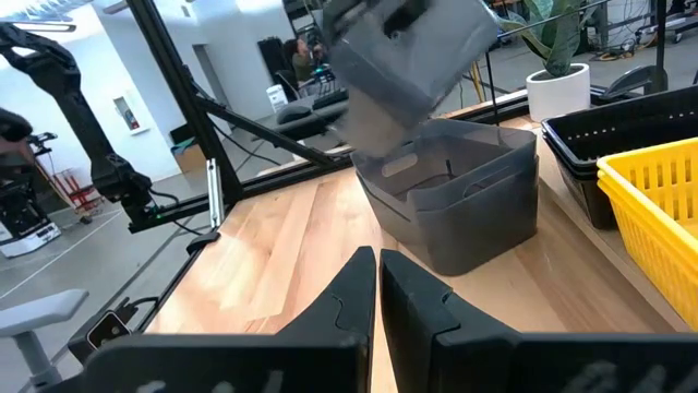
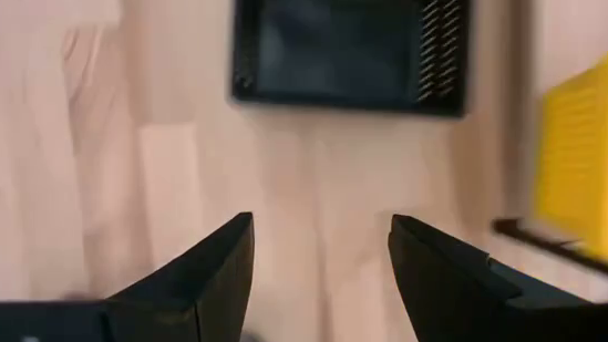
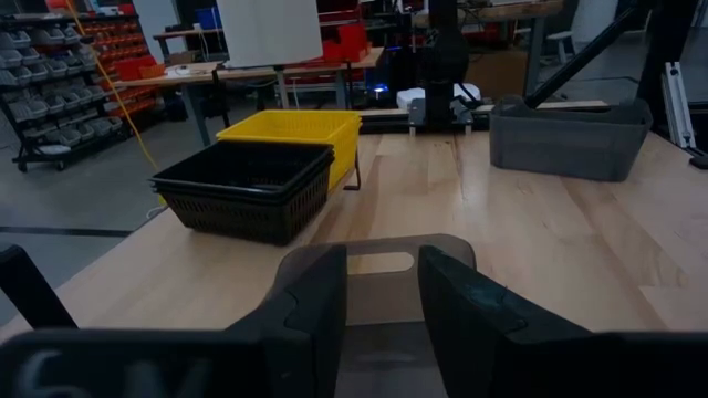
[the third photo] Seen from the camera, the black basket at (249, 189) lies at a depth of 30.9 centimetres.
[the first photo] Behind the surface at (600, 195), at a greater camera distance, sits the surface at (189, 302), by 22.7 centimetres.
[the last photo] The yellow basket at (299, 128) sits 50.8 centimetres from the camera.
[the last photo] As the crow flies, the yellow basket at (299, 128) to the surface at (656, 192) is 48.1 centimetres.
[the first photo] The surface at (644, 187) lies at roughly 23.3 centimetres from the camera.
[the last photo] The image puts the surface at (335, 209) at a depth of 49.1 centimetres.
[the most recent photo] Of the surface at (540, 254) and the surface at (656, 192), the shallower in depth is the surface at (540, 254).
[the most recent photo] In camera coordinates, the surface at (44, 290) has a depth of 13.9 centimetres.
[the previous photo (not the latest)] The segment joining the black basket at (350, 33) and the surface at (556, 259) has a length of 26.5 centimetres.
